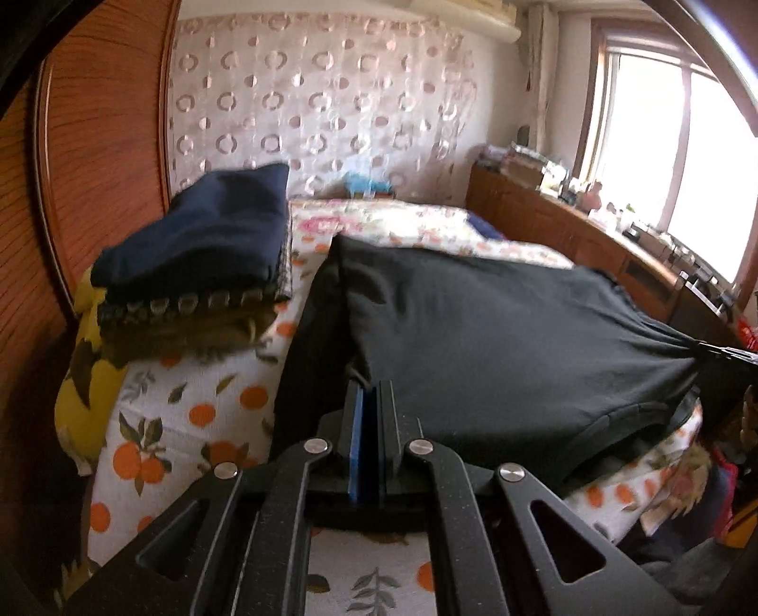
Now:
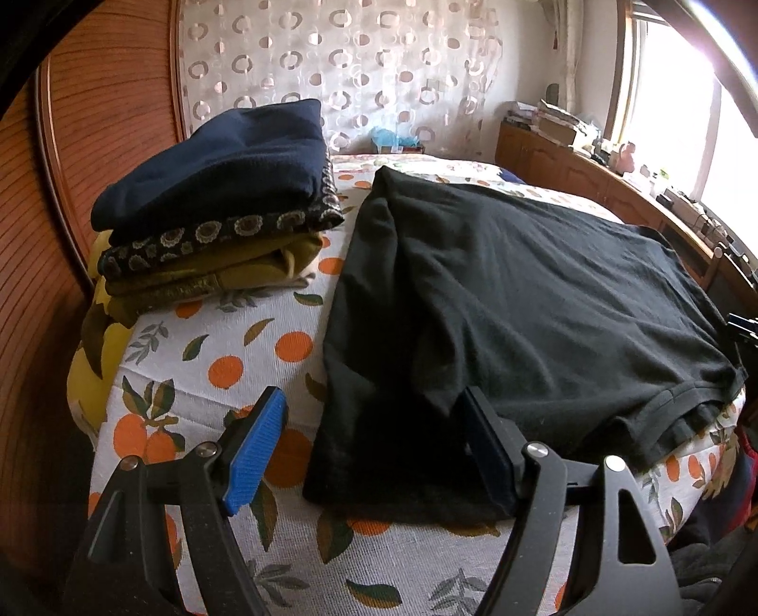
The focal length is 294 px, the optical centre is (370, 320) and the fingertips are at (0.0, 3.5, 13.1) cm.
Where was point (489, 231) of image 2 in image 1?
[423, 294]
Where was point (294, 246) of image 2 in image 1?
[255, 316]
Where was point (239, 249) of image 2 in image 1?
[211, 318]
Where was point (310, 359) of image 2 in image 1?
[265, 407]
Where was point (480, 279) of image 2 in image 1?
[410, 339]
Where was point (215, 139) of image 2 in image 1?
[194, 210]
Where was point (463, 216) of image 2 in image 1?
[399, 283]
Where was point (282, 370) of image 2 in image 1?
[244, 415]
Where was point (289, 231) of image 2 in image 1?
[250, 306]
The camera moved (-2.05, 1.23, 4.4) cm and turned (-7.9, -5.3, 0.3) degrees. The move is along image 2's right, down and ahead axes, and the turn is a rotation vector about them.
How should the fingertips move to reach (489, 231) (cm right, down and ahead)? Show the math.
In image 1: (423, 294)
Lens distortion: too large to triangulate
Depth by eye ≈ 21.8 cm
Right of the camera ≈ 9.6 cm
Down from the camera ≈ -7.3 cm
From the fingertips = (right, down, depth) - fingertips = (9.6, -7.3, 21.8) - (0.0, 3.5, 13.1) = (9.6, -10.8, 8.7) cm
Would the fingertips close on that exact spot? no
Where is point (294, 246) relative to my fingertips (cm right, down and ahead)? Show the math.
In image 1: (255, 316)
Lens distortion: too large to triangulate
Depth by eye ≈ 16.1 cm
Right of the camera ≈ -4.4 cm
Down from the camera ≈ -4.3 cm
From the fingertips = (right, down, depth) - fingertips = (-4.4, -4.3, 16.1) - (0.0, 3.5, 13.1) = (-4.4, -7.8, 3.0) cm
Would the fingertips close on that exact spot? no
